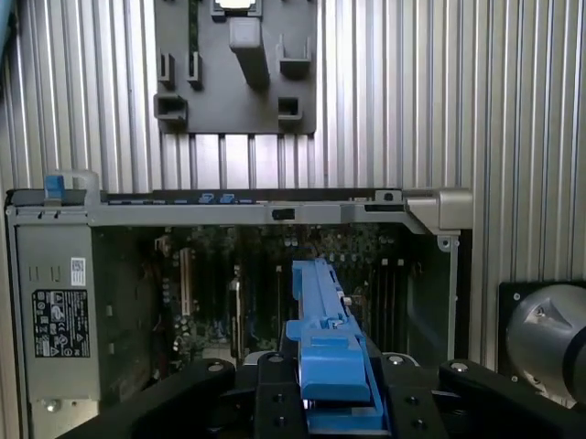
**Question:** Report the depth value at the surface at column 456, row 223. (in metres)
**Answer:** 0.320 meters from the camera.

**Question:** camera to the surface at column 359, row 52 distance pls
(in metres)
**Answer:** 0.472 meters, roughly.

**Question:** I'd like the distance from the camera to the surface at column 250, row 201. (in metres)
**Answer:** Approximately 0.344 meters.

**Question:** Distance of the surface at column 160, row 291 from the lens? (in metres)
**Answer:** It's 0.475 meters away.

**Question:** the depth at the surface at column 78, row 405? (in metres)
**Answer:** That's 0.335 meters.

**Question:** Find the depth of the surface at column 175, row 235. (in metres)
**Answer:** About 0.471 meters.

